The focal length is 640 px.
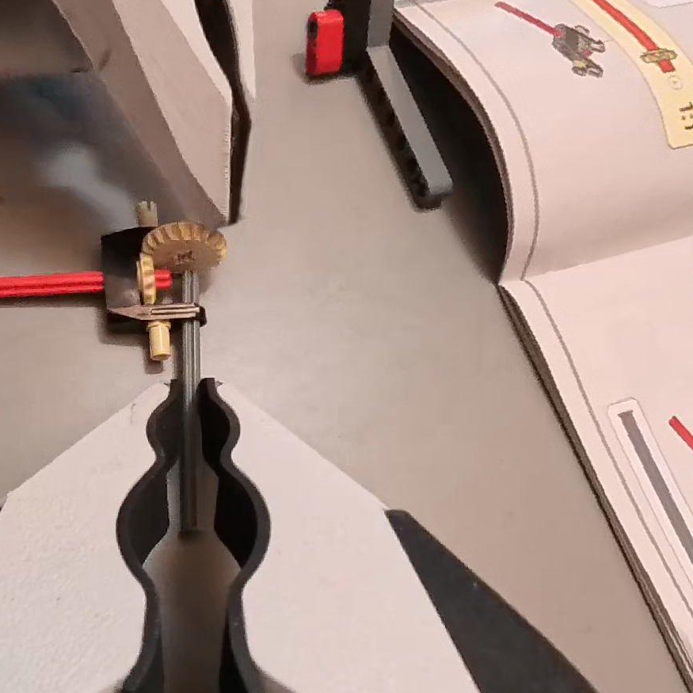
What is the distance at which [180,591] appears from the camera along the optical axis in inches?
5.17

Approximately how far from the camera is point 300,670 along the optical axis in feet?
0.220

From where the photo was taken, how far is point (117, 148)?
171mm

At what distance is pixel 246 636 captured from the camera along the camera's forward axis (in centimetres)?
7.0

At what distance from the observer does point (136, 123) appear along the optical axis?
0.129 m

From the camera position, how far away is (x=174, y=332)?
0.156 m
